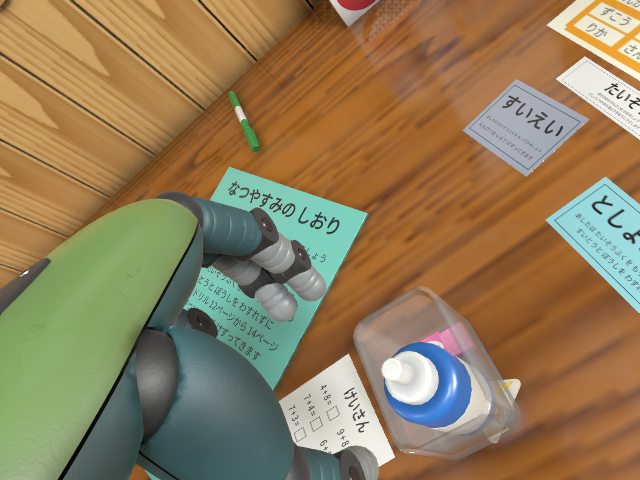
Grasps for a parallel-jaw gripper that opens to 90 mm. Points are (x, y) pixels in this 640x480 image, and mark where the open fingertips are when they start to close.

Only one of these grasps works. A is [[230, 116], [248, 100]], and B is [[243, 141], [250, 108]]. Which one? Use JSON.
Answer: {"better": "A", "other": "slips"}

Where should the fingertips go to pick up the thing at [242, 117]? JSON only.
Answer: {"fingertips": [[236, 128], [253, 112]]}

